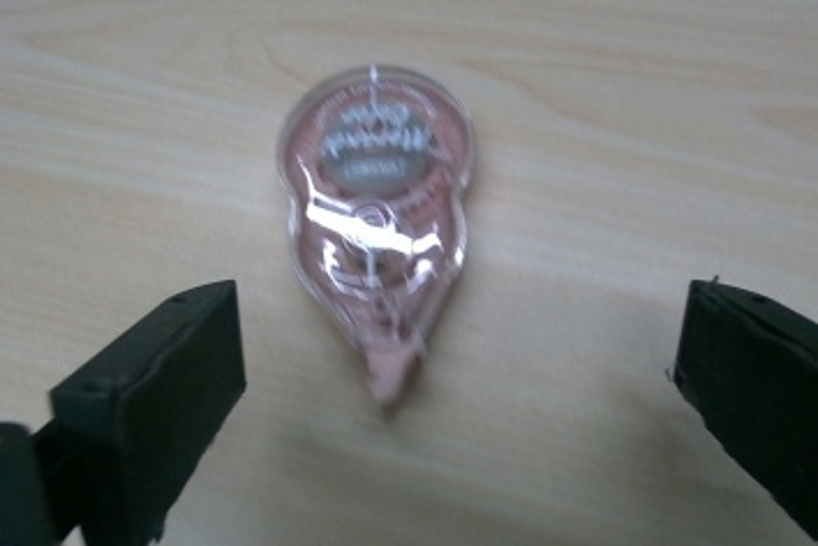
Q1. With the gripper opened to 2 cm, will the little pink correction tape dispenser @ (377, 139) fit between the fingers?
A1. No

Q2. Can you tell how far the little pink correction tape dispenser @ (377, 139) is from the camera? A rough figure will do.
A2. About 12 cm.

